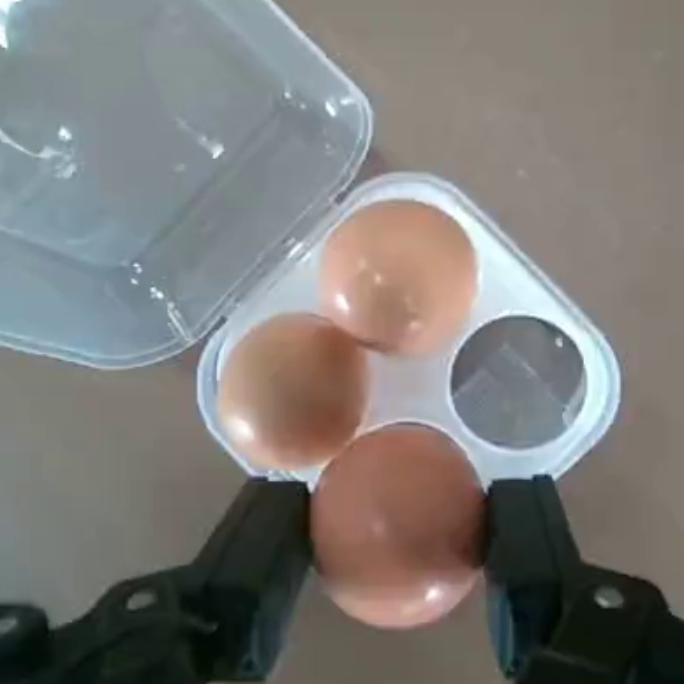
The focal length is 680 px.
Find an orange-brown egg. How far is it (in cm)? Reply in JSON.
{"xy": [291, 399], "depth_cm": 18.3}
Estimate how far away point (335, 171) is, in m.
0.194
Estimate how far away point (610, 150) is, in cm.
22.7
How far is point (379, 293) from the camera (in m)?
0.173
